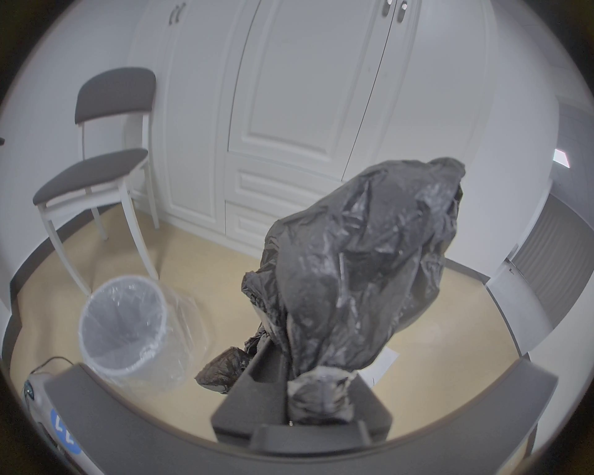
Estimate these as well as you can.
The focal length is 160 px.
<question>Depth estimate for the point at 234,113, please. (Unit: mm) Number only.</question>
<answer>417</answer>
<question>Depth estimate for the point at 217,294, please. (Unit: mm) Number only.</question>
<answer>549</answer>
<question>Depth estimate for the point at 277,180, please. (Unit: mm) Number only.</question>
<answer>509</answer>
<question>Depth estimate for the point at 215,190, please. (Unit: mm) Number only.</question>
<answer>588</answer>
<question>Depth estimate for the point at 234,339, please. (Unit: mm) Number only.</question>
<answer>440</answer>
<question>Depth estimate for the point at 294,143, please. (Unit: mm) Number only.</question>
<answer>444</answer>
